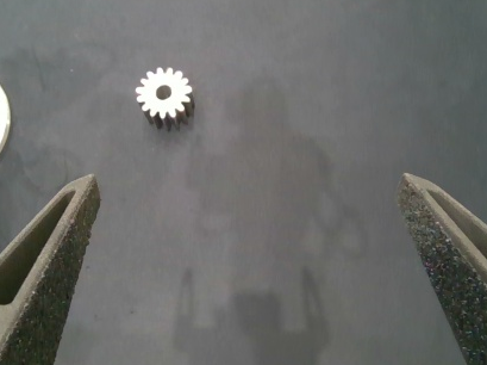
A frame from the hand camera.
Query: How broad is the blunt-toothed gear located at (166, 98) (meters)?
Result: 0.049
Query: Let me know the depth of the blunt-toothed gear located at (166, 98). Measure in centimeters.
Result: 36.7
